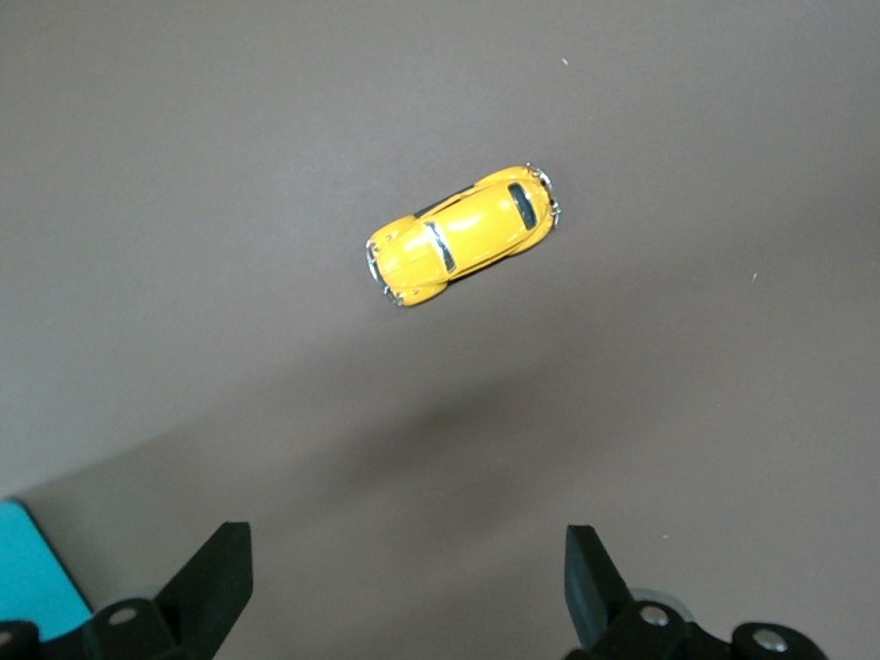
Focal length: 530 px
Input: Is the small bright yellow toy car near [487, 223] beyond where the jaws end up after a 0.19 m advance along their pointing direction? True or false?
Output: false
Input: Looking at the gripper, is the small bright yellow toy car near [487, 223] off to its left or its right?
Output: right
